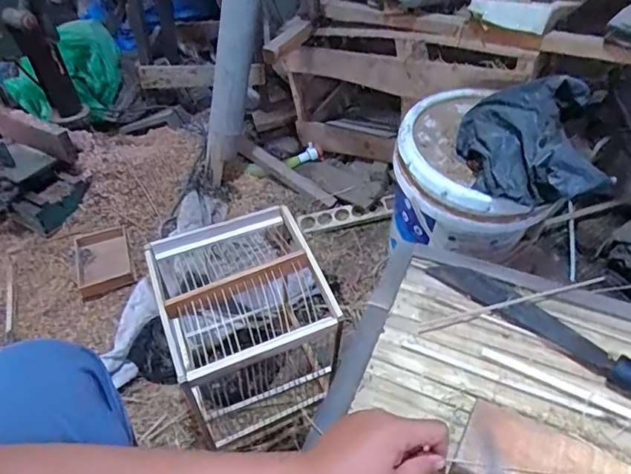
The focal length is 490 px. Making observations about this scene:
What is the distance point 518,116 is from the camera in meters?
0.811

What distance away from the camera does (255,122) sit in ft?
5.109

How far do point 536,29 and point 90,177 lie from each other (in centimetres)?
103.4

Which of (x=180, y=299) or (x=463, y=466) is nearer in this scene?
(x=463, y=466)

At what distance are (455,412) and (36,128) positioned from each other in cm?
107.1

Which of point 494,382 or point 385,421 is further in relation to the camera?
point 494,382

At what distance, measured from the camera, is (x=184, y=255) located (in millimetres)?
1015

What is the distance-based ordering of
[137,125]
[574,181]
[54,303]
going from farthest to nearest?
[137,125] > [54,303] > [574,181]

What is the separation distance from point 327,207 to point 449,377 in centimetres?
76.2

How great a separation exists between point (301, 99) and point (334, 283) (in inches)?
24.11

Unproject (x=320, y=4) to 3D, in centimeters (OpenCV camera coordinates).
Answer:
(1.1, -53.6, 113.0)

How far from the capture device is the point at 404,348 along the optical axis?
0.587 m

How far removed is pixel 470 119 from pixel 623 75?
2.377 ft

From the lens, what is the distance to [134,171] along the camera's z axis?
3.986 ft

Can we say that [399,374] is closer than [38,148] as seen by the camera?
Yes

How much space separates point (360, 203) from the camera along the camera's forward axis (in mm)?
1252

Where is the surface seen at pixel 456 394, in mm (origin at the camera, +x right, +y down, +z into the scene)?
(158, 177, 548)

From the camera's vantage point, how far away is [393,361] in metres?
0.578

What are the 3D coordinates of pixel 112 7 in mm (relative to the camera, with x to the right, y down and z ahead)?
(-678, -764, 1631)

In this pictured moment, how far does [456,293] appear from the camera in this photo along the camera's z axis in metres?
0.636

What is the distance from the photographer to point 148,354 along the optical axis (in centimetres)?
92.5

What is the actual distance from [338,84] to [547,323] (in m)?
1.028

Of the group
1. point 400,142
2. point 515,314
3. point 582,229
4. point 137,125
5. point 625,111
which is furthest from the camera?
point 137,125
